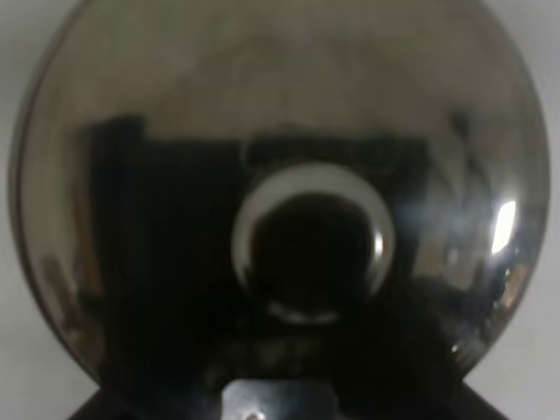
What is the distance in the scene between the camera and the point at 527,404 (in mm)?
204

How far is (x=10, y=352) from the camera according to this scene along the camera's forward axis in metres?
0.18

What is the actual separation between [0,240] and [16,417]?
0.06 m

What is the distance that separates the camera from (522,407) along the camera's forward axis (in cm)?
20.4

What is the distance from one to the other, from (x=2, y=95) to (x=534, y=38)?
15.5cm

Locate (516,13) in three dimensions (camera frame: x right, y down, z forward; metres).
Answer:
(0.069, -0.057, 0.185)

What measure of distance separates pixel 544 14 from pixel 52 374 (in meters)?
0.18

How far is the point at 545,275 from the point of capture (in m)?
0.20

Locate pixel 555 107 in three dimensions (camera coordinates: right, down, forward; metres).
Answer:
(0.083, -0.031, 0.191)

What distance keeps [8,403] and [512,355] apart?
0.515ft

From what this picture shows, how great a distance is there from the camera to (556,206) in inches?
7.62

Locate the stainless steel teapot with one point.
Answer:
(284, 125)

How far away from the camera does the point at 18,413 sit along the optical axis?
7.37 inches

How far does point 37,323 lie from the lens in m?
0.18

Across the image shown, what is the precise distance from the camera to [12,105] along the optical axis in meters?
0.17
